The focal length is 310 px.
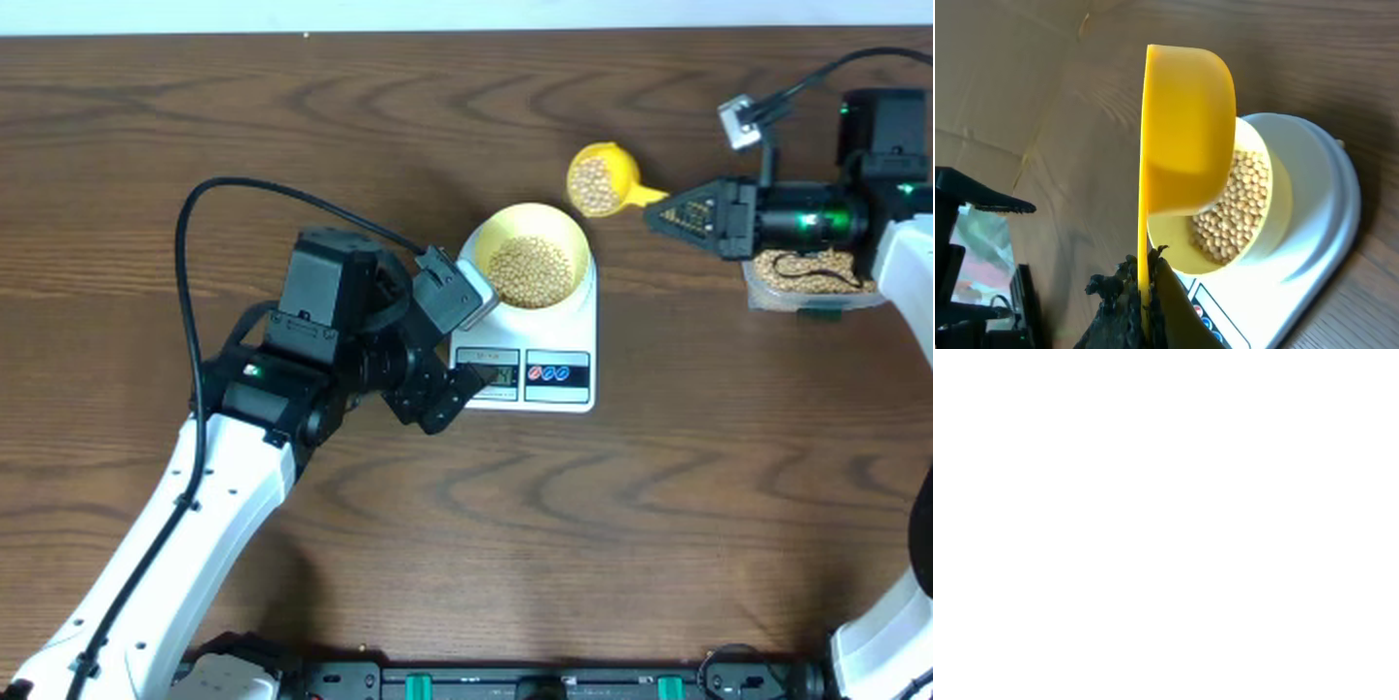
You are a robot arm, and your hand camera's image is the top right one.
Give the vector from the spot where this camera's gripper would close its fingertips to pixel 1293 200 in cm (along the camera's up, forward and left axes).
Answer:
(1.7, 12.9, -9.5)

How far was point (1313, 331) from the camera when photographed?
0.755ft

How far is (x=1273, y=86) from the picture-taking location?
0.316 meters

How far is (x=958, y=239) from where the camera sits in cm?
96.6

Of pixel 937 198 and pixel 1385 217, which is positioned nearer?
pixel 1385 217

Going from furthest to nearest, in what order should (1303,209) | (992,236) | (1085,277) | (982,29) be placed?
(992,236) > (982,29) > (1085,277) > (1303,209)

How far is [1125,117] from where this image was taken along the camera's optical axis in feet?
1.727

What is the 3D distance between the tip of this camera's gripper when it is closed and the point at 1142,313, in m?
0.027

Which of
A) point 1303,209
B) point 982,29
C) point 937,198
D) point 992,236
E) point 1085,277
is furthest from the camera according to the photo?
point 992,236

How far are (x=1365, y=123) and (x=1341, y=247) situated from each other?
96mm

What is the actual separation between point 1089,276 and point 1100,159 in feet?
0.657

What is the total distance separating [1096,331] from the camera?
0.199 ft

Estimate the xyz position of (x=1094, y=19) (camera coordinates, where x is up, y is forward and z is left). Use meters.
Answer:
(0.413, 0.814, 0.192)

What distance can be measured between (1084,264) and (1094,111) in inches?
12.03

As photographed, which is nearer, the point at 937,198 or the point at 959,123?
the point at 937,198

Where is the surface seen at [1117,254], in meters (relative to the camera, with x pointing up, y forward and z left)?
(-0.111, 0.431, 0.070)

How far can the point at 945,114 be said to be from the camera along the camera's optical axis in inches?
31.14

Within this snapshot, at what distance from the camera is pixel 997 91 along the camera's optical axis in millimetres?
829

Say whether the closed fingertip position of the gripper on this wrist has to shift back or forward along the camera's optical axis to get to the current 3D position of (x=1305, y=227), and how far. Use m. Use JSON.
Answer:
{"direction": "forward", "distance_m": 0.122}

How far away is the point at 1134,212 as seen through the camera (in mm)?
429

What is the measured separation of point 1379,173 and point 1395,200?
0.068ft

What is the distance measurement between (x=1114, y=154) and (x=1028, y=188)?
443 mm

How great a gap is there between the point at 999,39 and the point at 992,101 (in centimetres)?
16.7

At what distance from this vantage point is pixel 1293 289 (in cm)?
22.5

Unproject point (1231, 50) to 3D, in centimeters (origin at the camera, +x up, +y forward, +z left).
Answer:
(14.6, 37.7, -7.4)

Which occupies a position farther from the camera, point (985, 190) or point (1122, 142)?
point (1122, 142)

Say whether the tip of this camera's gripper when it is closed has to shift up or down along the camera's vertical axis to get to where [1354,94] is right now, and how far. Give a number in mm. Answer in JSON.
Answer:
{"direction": "up", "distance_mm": 96}
